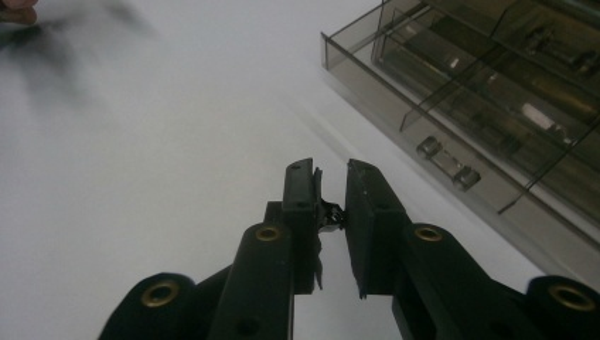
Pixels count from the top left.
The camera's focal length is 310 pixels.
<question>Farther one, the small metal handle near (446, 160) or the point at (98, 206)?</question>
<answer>point at (98, 206)</answer>
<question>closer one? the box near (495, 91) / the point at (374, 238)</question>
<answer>point at (374, 238)</answer>
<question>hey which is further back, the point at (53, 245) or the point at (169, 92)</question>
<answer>point at (169, 92)</answer>
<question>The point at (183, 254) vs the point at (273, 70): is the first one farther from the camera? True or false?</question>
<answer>False.</answer>
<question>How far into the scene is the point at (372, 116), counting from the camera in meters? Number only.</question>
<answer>0.25</answer>
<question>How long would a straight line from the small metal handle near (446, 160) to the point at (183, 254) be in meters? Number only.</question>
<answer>0.17</answer>
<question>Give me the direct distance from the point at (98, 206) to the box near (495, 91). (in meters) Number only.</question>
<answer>0.28</answer>
